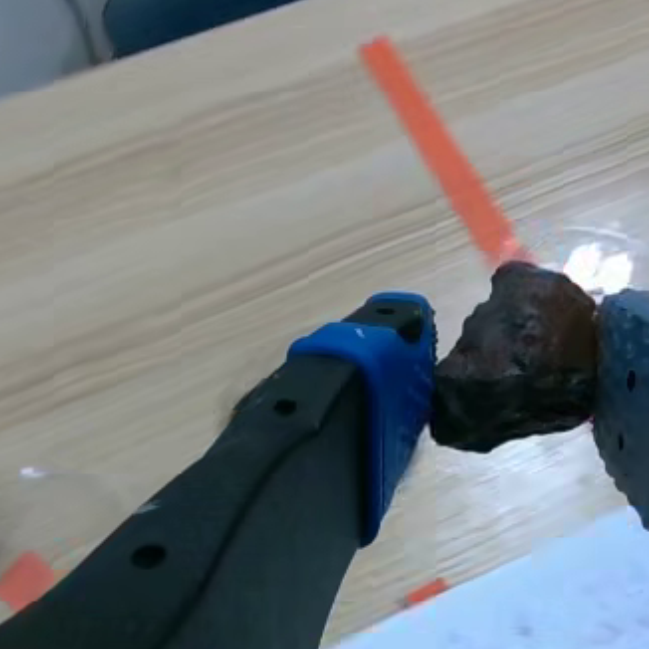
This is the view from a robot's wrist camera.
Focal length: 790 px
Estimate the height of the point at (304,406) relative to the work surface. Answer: 21.9 centimeters
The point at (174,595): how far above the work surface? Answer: 23.8 centimeters
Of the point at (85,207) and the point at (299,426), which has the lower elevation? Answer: the point at (85,207)
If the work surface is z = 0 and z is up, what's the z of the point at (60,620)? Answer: 24.0 centimeters
